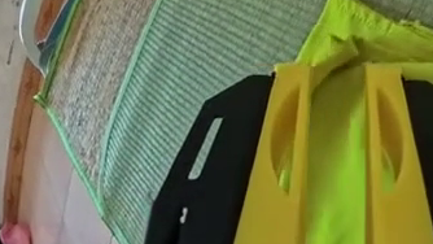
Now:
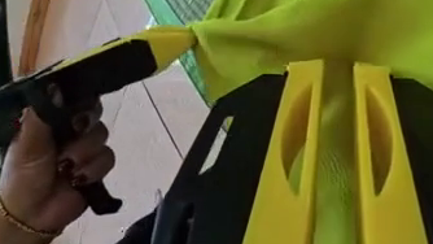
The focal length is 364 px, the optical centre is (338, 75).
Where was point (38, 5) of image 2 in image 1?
[18, 139]
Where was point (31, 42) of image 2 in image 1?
[15, 174]
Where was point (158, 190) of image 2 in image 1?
out of view
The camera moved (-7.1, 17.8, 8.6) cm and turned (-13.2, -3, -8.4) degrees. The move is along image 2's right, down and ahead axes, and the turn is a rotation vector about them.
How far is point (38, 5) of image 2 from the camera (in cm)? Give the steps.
In image 1: (18, 139)
Lens distortion: too large to triangulate
Depth by eye ≈ 252.6 cm
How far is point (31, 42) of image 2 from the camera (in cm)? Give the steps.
In image 1: (15, 174)
Lens distortion: too large to triangulate
Depth by eye ≈ 265.5 cm
